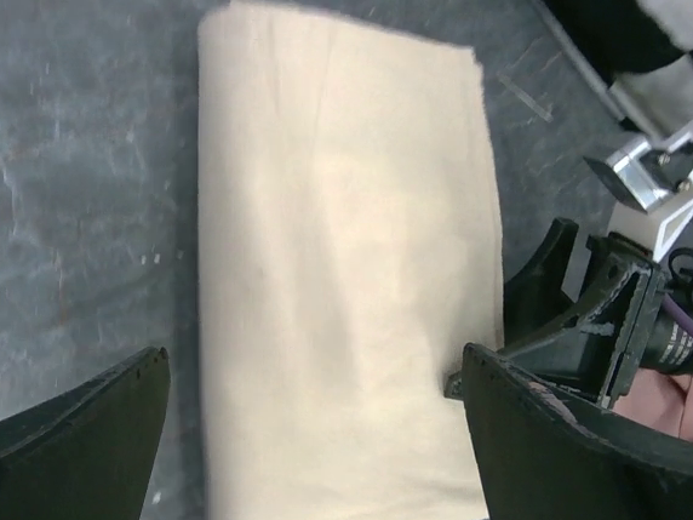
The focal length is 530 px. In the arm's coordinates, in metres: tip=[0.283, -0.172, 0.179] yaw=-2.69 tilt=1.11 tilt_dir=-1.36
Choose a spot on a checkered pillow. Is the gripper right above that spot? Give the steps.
Checkered pillow: pixel (673, 51)
Spot straight below the gripper: (203, 371)
Gap right in the image ≈ 0.353 m
Gap up in the image ≈ 0.249 m
Image right, in the arm's axes = (cos(yaw), sin(yaw)) = (cos(-2.69), sin(-2.69)) = (-0.900, -0.436)
Image up, in the arm's axes = (-sin(yaw), cos(yaw)) = (0.436, -0.900)
Move = gap right × image right + gap up × image up = 0.353 × (-0.900, -0.436) + 0.249 × (0.436, -0.900) = (-0.209, -0.378) m
Goal = tip + move = (0.283, -0.172) + (-0.209, -0.378) = (0.074, -0.550) m
Length of the move = √((-0.209)² + (-0.378)²) = 0.432 m
Lined up (within 0.02 m)? 0.432 ≥ 0.02, so no
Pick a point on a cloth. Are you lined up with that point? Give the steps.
Cloth: pixel (351, 278)
Spot straight below the gripper: (203, 371)
Gap right in the image ≈ 0.079 m
Gap up in the image ≈ 0.052 m
Image right, in the arm's axes = (cos(yaw), sin(yaw)) = (cos(-2.69), sin(-2.69)) = (-0.900, -0.436)
Image up, in the arm's axes = (-sin(yaw), cos(yaw)) = (0.436, -0.900)
Move = gap right × image right + gap up × image up = 0.079 × (-0.900, -0.436) + 0.052 × (0.436, -0.900) = (-0.048, -0.081) m
Goal = tip + move = (0.283, -0.172) + (-0.048, -0.081) = (0.235, -0.253) m
Length of the move = √((-0.048)² + (-0.081)²) = 0.094 m
Lined up (within 0.02 m)? 0.094 ≥ 0.02, so no
